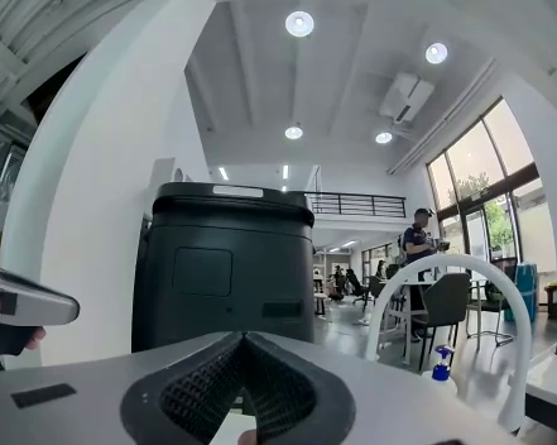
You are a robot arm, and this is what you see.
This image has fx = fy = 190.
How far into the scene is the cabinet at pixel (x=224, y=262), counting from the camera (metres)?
0.474
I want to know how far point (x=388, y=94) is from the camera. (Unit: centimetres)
416.2
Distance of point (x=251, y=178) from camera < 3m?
no
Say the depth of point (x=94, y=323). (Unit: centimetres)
23.0
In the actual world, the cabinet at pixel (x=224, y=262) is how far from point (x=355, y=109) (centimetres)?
600.8
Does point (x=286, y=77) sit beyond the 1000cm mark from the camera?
no
